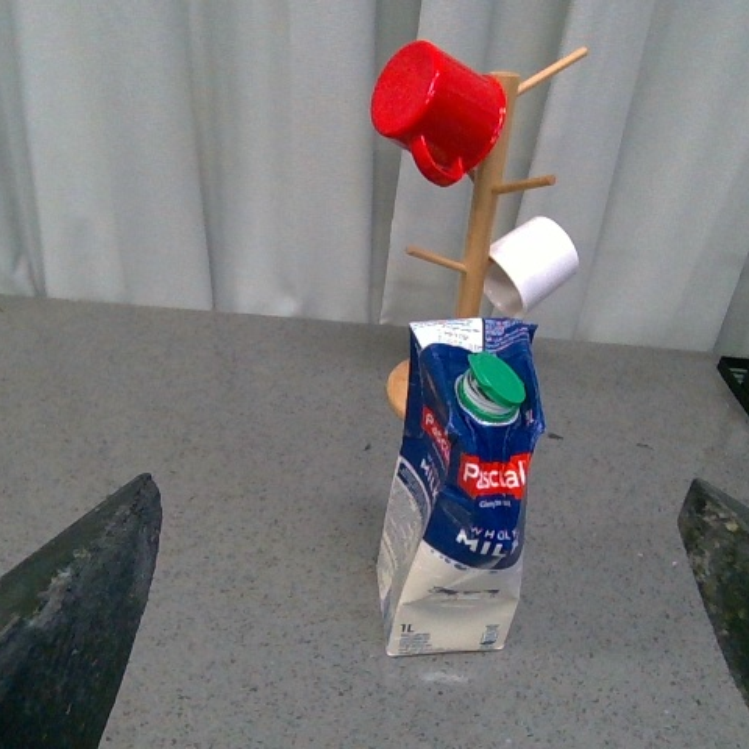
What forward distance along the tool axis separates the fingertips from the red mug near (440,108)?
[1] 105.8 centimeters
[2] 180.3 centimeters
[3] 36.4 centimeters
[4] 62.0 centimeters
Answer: 3
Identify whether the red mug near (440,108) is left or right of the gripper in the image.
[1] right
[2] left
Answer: 1
